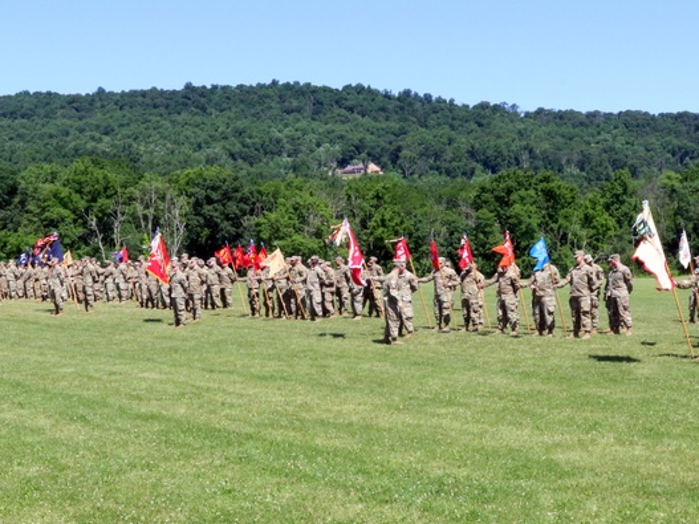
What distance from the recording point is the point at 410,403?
625 inches

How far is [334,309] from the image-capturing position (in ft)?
118

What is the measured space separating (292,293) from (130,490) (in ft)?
82.6

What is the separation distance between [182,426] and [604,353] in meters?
10.3

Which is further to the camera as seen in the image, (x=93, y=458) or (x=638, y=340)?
(x=638, y=340)

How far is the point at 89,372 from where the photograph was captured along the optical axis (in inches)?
815

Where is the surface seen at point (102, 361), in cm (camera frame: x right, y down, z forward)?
(-494, 200, 2249)

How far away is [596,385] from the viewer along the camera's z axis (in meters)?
17.3

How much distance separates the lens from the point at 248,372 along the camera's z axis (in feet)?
66.0

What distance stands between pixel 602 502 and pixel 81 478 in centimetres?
545

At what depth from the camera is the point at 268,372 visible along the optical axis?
20003mm

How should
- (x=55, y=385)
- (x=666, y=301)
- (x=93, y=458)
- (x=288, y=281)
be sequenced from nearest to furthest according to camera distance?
(x=93, y=458), (x=55, y=385), (x=288, y=281), (x=666, y=301)

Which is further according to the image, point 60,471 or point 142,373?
point 142,373

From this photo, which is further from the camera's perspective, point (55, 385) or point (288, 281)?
point (288, 281)

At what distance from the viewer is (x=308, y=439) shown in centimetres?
1338

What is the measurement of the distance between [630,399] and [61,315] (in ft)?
90.9

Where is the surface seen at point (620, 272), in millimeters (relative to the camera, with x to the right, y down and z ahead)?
(6437, 254, 25685)

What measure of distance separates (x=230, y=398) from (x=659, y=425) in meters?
6.62

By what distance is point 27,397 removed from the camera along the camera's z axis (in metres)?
17.6

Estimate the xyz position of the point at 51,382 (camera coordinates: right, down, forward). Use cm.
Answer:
(-512, 208, 1933)

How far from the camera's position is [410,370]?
19833mm

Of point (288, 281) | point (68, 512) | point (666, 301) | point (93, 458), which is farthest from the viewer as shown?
point (666, 301)

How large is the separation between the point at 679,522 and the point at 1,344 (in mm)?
21316
